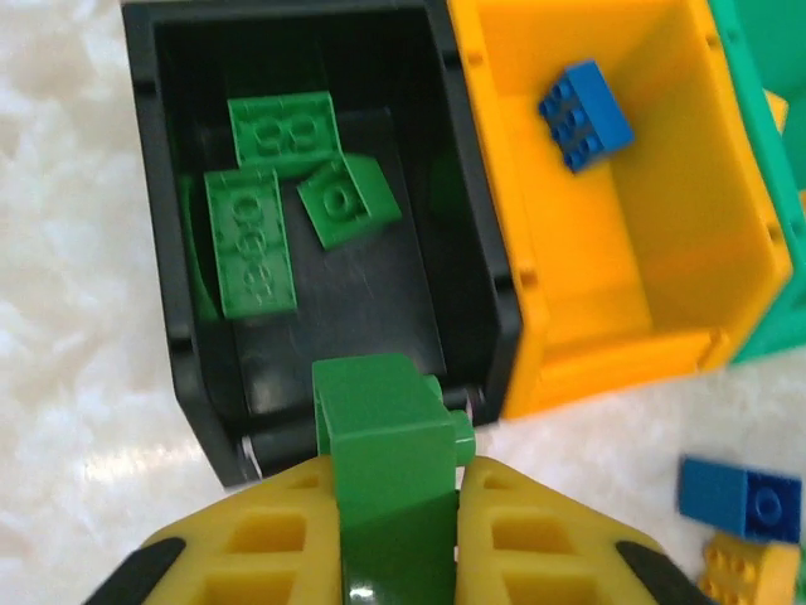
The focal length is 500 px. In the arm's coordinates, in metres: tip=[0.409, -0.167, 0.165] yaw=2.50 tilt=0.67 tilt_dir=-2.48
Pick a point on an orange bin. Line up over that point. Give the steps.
Orange bin: at (650, 257)
Where the gripper would land: (399, 487)
Gap right in the image ≈ 0.165 m
Gap up in the image ≈ 0.093 m
Image right, in the arm's axes = (cos(yaw), sin(yaw)) = (cos(2.50), sin(2.50)) = (-0.801, 0.598)
Image up, in the arm's axes = (-sin(yaw), cos(yaw)) = (-0.598, -0.801)
Move = gap right × image right + gap up × image up = 0.165 × (-0.801, 0.598) + 0.093 × (-0.598, -0.801) = (-0.188, 0.024) m
Goal = tip + move = (0.409, -0.167) + (-0.188, 0.024) = (0.221, -0.143) m
Distance to move = √((-0.188)² + 0.024²) = 0.190 m
Lined up already (within 0.02 m)? 0.190 ≥ 0.02, so no
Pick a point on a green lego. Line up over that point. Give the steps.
Green lego: at (253, 261)
Where the gripper would land: (399, 487)
Gap right in the image ≈ -0.040 m
Gap up in the image ≈ 0.076 m
Image right, in the arm's axes = (cos(yaw), sin(yaw)) = (cos(2.50), sin(2.50)) = (-0.801, 0.598)
Image up, in the arm's axes = (-sin(yaw), cos(yaw)) = (-0.598, -0.801)
Move = gap right × image right + gap up × image up = -0.040 × (-0.801, 0.598) + 0.076 × (-0.598, -0.801) = (-0.013, -0.085) m
Goal = tip + move = (0.409, -0.167) + (-0.013, -0.085) = (0.396, -0.252) m
Distance to move = √((-0.013)² + (-0.085)²) = 0.086 m
Lined up already (within 0.02 m)? 0.086 ≥ 0.02, so no
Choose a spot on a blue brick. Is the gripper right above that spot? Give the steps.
Blue brick: at (588, 125)
Where the gripper would land: (399, 487)
Gap right in the image ≈ 0.121 m
Gap up in the image ≈ 0.155 m
Image right, in the arm's axes = (cos(yaw), sin(yaw)) = (cos(2.50), sin(2.50)) = (-0.801, 0.598)
Image up, in the arm's axes = (-sin(yaw), cos(yaw)) = (-0.598, -0.801)
Move = gap right × image right + gap up × image up = 0.121 × (-0.801, 0.598) + 0.155 × (-0.598, -0.801) = (-0.190, -0.052) m
Goal = tip + move = (0.409, -0.167) + (-0.190, -0.052) = (0.219, -0.219) m
Distance to move = √((-0.190)² + (-0.052)²) = 0.197 m
Lined up (within 0.02 m)? 0.197 ≥ 0.02, so no
